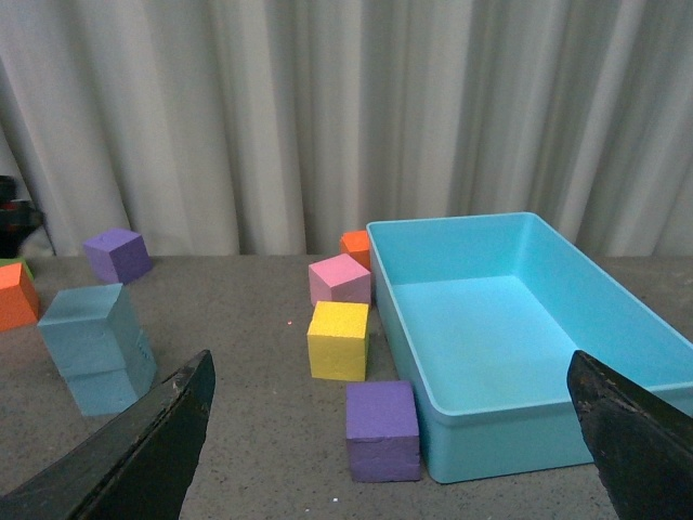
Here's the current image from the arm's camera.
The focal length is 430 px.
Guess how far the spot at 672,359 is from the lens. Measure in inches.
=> 14.7in
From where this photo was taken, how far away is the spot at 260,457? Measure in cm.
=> 39.0cm
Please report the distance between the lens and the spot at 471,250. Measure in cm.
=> 61.7cm
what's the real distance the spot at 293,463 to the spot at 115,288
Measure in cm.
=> 23.5cm
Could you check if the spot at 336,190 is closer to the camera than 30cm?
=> no
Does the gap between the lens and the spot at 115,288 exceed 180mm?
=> yes
